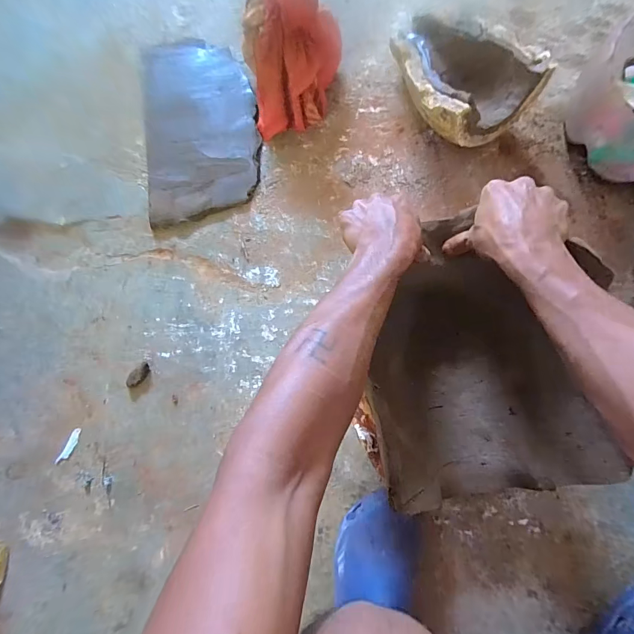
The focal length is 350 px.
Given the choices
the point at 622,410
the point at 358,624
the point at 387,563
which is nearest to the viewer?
the point at 358,624

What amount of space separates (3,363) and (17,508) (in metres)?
0.23

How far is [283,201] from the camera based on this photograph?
0.60m

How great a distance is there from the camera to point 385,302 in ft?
1.09

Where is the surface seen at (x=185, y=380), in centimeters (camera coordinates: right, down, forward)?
(-21.6, 10.4, 57.6)

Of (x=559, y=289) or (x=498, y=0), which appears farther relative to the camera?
(x=498, y=0)

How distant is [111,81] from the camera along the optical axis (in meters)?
0.64

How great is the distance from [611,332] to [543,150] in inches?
17.40

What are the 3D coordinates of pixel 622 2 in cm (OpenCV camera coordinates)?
(52.7, -54.3, 60.6)

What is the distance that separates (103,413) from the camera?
1.891ft

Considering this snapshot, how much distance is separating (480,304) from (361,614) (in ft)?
1.42

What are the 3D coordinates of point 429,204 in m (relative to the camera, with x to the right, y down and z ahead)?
(0.187, -0.187, 0.583)

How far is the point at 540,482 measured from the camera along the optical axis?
41.2 centimetres

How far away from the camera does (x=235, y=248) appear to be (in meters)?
0.60

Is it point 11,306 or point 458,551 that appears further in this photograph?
point 11,306

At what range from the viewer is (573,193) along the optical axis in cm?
56.6

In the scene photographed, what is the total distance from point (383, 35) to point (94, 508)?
0.94 metres

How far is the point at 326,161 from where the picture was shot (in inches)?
23.94

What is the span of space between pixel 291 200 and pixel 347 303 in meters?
0.36

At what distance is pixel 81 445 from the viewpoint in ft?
1.86

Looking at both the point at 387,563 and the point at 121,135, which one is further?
the point at 121,135

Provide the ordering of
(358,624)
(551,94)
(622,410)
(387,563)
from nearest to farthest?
(358,624) → (622,410) → (387,563) → (551,94)

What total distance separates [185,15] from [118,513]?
896mm
